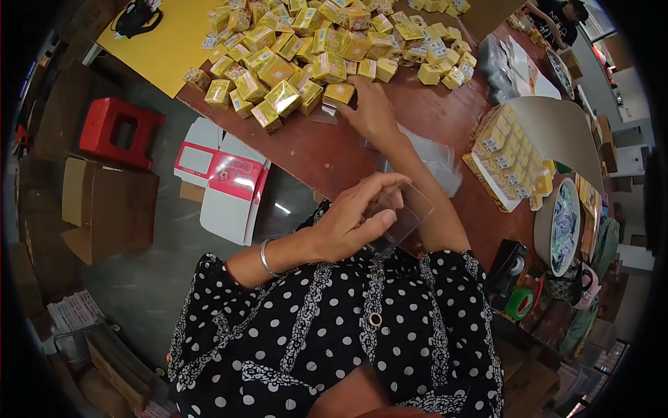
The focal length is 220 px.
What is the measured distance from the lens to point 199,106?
0.382 meters

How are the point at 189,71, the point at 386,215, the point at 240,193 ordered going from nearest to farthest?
the point at 386,215 < the point at 189,71 < the point at 240,193

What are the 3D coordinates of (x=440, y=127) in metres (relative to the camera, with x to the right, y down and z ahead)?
(0.247, -0.169, 0.429)

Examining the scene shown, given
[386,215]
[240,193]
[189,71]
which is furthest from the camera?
[240,193]

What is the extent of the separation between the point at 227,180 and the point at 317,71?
0.632 meters

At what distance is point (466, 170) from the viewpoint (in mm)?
429

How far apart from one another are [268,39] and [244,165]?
22.17 inches

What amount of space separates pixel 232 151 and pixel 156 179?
0.628 m

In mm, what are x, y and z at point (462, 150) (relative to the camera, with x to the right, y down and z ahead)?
(306, -119, 431)

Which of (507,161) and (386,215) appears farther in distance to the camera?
(507,161)

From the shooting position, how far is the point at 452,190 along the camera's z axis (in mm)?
406

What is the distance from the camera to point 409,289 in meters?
0.262

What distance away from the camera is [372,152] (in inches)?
16.74

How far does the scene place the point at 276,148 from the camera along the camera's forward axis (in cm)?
39.4

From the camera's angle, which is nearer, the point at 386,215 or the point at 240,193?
the point at 386,215

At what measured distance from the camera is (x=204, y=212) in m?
0.807

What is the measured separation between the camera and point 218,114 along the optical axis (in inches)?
15.04

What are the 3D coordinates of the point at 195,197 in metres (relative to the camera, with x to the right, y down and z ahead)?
(-0.593, -0.016, 0.799)

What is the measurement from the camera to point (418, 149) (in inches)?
15.39

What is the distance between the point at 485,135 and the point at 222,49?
631 mm

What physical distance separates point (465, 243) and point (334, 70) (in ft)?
1.197

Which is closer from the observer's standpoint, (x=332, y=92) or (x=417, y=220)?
(x=417, y=220)

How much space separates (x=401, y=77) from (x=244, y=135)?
1.210 feet
